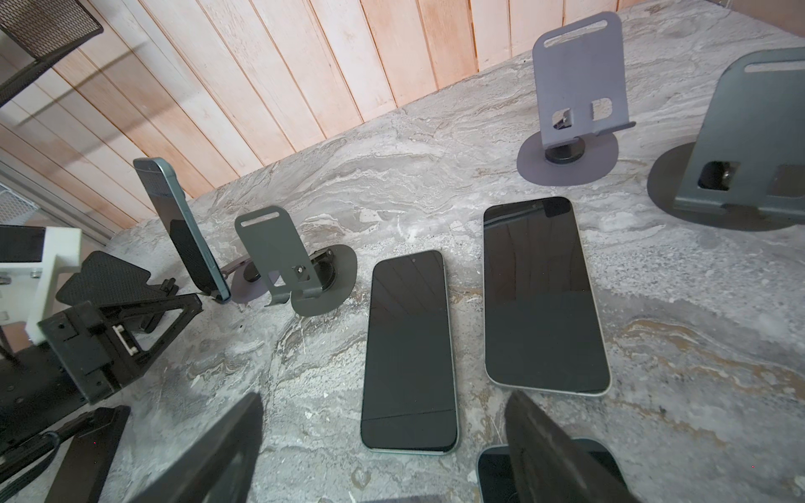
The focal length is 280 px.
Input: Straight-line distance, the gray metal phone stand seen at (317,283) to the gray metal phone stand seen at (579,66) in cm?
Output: 26.8
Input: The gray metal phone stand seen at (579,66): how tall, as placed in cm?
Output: 9.6
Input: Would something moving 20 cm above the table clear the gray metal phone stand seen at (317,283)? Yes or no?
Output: Yes
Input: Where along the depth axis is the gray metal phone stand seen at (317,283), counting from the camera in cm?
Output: 25.6
